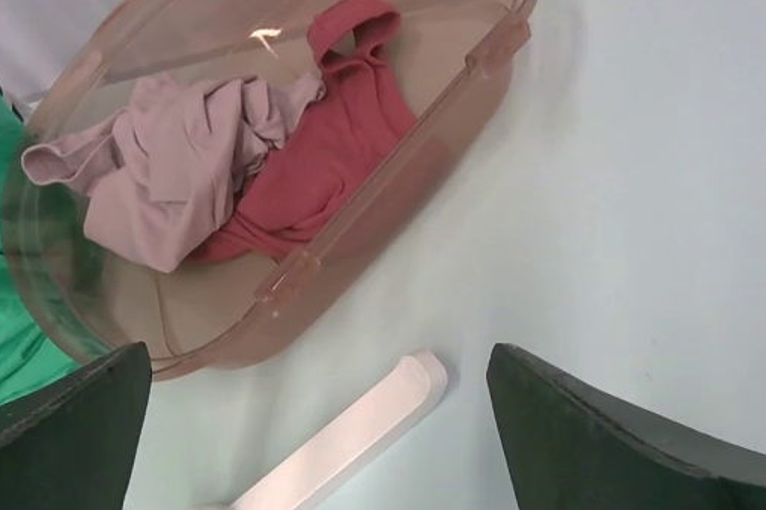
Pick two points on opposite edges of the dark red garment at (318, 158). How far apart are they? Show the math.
Actual size ≈ 22.6 cm
Endpoints: (268, 254), (396, 11)
Size in pixels = √((396 − 268)² + (254 − 11)²) = 275 px
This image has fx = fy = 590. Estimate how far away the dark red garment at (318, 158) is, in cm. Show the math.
Distance = focal length × actual size ÷ size in pixels = 590 × 22.6 ÷ 275 = 48.5 cm
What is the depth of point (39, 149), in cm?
46.8
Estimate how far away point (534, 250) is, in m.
0.386
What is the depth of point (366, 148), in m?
0.438
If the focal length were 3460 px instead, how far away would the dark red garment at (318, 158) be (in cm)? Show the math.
Distance = focal length × actual size ÷ size in pixels = 3460 × 22.6 ÷ 275 = 284.3 cm
